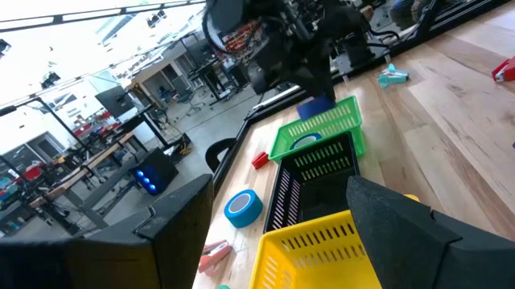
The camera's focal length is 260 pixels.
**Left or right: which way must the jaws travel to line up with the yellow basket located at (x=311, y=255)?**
right

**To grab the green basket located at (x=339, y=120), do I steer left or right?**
right

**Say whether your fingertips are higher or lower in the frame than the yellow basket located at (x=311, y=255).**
higher

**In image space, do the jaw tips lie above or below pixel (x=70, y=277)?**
above

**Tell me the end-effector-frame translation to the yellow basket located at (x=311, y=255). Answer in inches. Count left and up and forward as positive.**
[-2, -6, 5]

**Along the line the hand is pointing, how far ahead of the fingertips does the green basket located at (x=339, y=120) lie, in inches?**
14

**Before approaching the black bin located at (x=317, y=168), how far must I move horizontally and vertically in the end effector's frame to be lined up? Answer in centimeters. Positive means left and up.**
[-8, -11]

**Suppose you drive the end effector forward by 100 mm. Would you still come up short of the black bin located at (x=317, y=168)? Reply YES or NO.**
YES

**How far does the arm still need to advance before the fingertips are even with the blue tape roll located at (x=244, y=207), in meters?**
0.25

